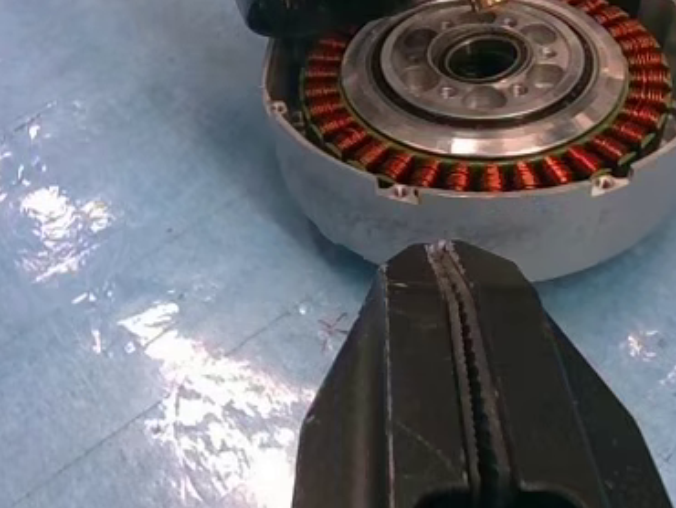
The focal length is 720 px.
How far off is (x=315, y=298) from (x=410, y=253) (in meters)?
0.066

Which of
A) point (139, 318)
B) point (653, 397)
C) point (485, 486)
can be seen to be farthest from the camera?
point (139, 318)

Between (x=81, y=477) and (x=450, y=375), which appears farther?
(x=81, y=477)

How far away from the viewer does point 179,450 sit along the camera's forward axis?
13.8 centimetres

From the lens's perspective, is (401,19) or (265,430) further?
(401,19)

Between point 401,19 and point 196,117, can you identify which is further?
point 196,117

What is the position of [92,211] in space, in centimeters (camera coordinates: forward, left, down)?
(18.0, 6.1, -1.1)

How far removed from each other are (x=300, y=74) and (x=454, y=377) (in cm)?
10.4

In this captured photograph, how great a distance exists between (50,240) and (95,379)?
0.043m

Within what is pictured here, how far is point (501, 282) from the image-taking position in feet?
0.276

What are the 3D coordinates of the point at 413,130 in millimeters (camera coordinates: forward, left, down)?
(144, -15, -25)

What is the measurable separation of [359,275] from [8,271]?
0.269 ft

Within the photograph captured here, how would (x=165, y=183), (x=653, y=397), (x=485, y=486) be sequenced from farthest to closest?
(x=165, y=183) → (x=653, y=397) → (x=485, y=486)

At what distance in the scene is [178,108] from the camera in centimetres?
20.1

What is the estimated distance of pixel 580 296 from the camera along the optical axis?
0.148m

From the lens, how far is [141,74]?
0.702 ft

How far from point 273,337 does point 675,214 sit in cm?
9.1

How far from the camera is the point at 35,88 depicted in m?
0.216

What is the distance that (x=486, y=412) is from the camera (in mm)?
68

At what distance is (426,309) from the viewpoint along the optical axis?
0.264ft

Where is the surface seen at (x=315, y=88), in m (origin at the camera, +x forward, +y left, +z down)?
(0.157, 0.005, -0.036)

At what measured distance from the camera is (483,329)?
0.076m

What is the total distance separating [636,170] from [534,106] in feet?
0.096
